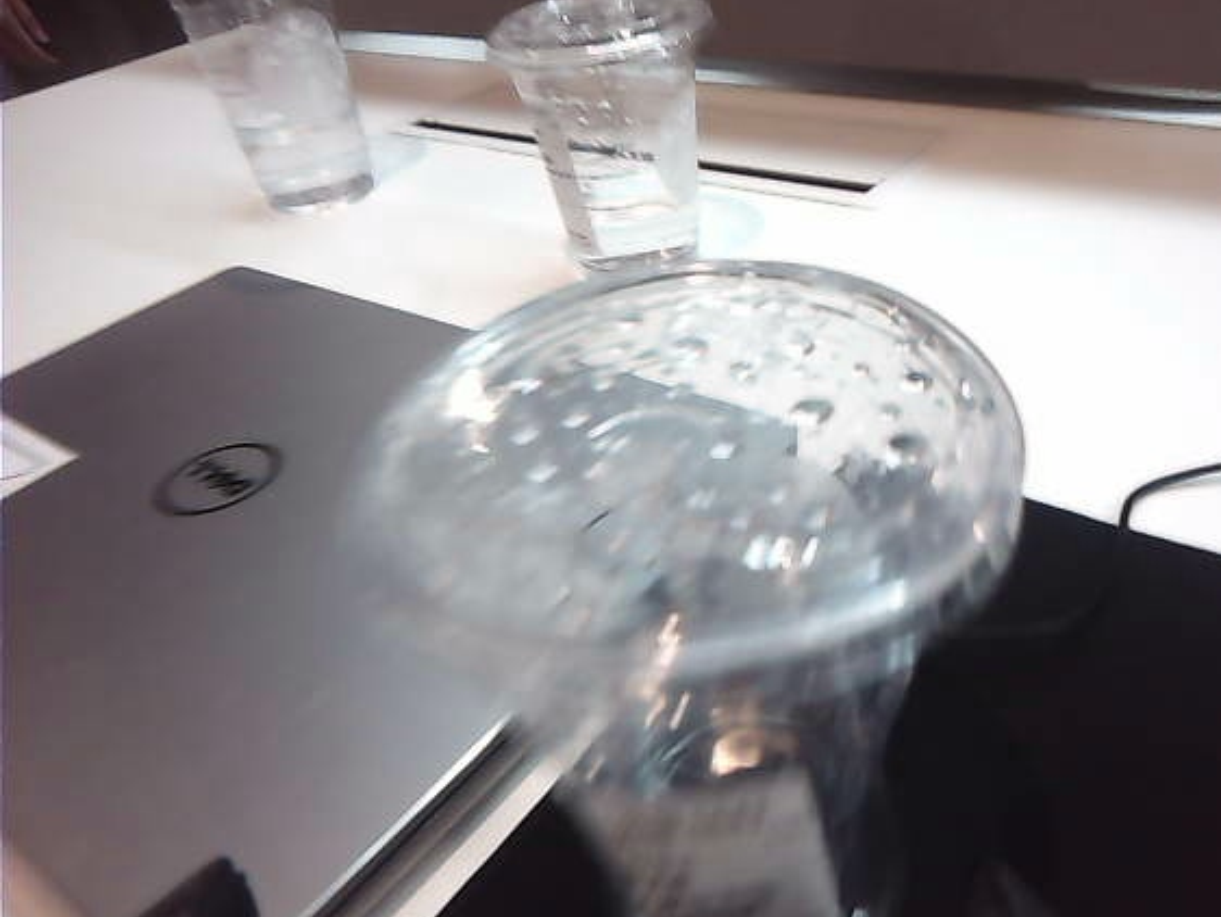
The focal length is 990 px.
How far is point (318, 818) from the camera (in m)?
0.224
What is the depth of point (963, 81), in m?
0.601
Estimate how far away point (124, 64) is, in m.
1.023
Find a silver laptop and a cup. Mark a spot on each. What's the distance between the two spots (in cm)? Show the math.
Silver laptop: pixel (205, 696), depth ~ 25.9 cm
Cup: pixel (268, 51), depth ~ 53.0 cm
Offset in the image plane ~ 31.2 cm
Depth offset = 53.0 - 25.9 = 27.1 cm
Total distance = sqrt(offset in the image plane**2 + depth offset**2) = sqrt(31.2**2 + 27.1**2) = 41.3 cm
